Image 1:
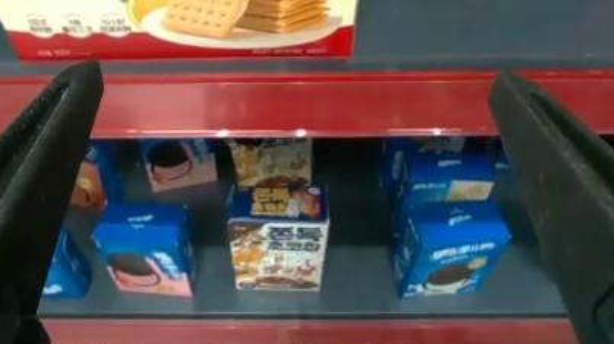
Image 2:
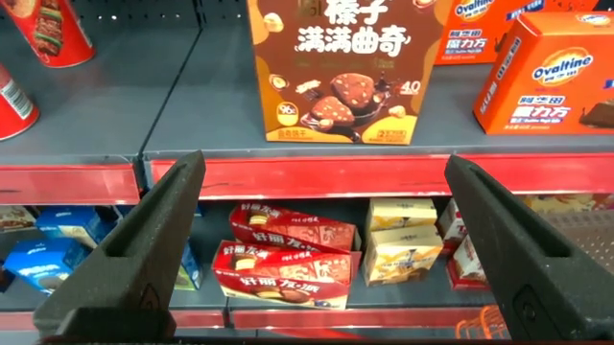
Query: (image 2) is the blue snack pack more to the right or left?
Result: left
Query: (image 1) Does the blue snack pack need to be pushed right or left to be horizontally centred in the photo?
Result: left
